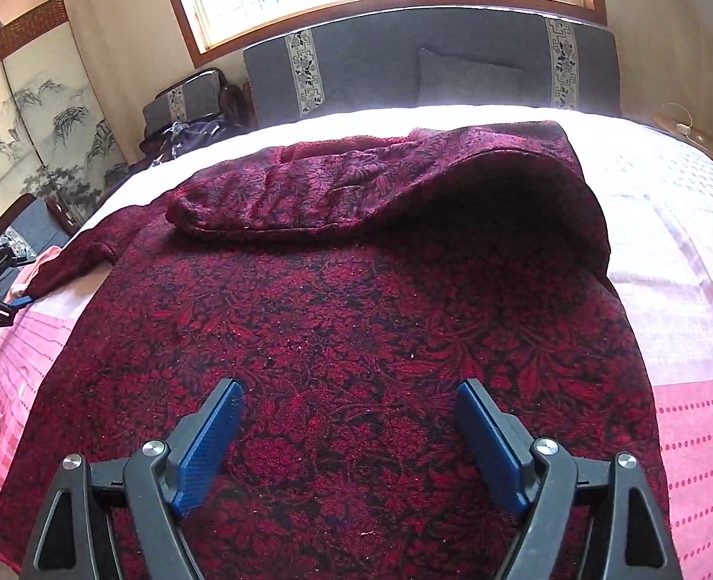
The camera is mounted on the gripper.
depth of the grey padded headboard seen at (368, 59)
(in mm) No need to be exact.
It's 955 mm away.
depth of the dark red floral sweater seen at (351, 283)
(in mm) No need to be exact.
It's 172 mm away.
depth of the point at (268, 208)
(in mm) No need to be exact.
It's 228 mm away.
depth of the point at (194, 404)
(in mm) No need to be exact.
It's 130 mm away.
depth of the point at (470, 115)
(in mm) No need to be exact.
It's 372 mm away.
